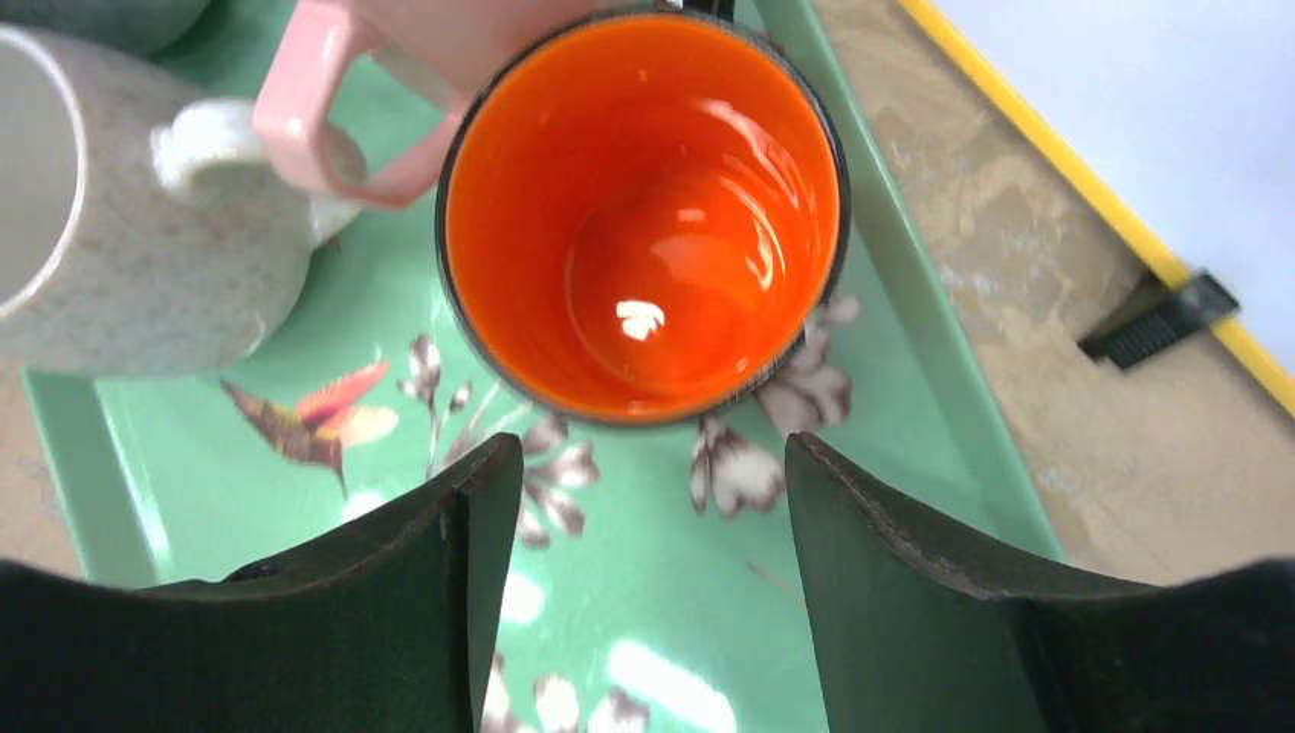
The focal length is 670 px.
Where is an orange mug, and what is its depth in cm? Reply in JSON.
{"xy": [645, 191], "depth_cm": 18.5}
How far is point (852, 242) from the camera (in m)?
0.215
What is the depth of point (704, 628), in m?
0.216
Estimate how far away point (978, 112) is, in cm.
21.3
